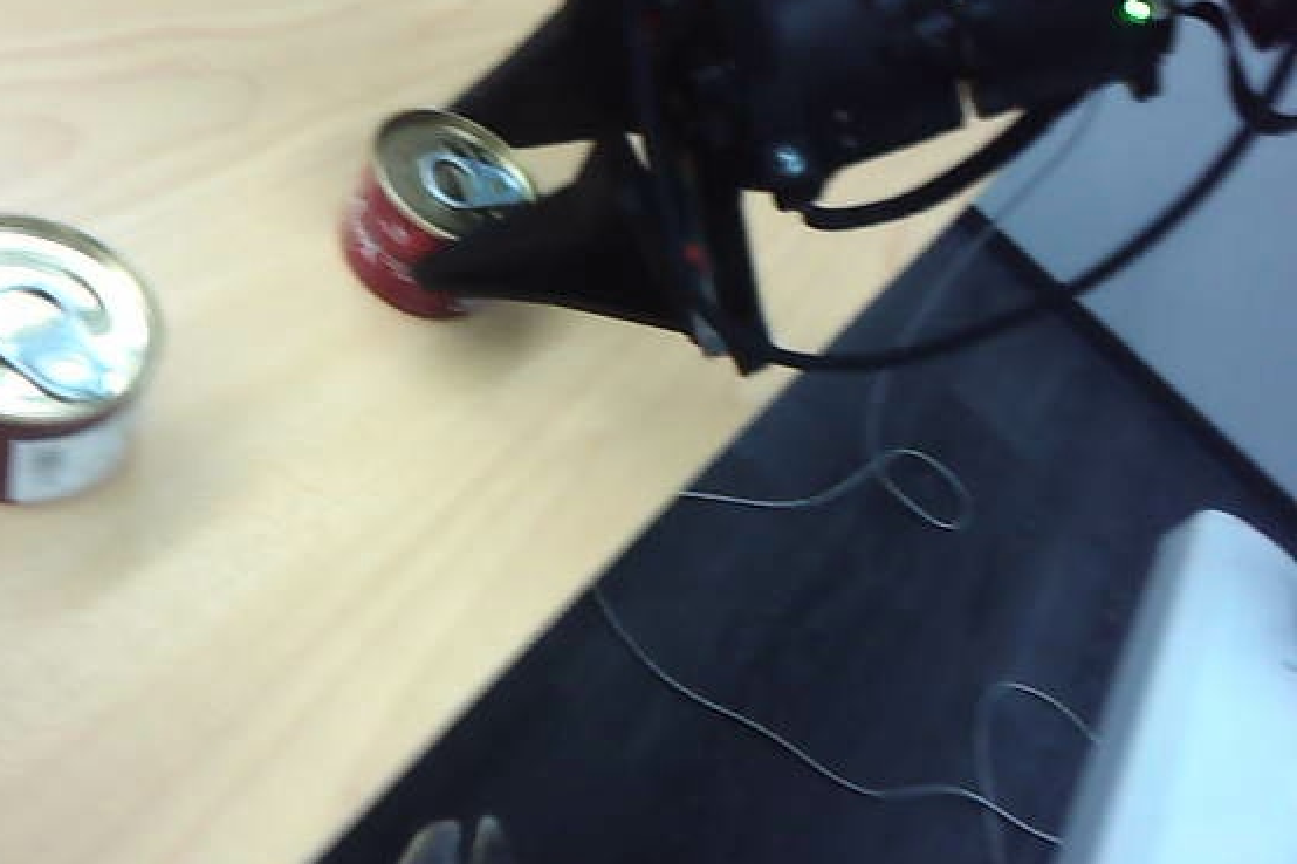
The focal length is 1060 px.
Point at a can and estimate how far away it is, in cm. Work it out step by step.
Location: (19, 328)
Endpoints: (18, 218), (18, 502)
Span in the image = 502 - 218 = 284 px
Physical span ≈ 6.4 cm
Depth = focal length · physical span / span in the image = 1060 · 6.4 / 284 = 23.9 cm
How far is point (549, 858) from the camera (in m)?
1.022
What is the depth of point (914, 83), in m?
0.264
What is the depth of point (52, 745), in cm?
22.4
